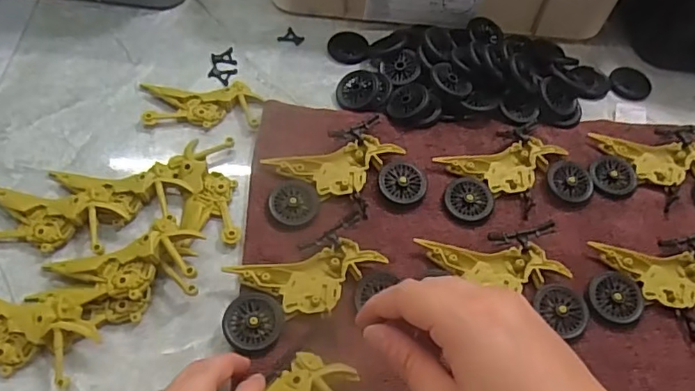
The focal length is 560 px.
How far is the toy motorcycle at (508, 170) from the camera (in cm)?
43.6
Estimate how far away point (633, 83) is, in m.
0.52
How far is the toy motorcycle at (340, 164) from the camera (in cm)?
42.0
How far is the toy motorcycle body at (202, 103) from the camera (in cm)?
46.2
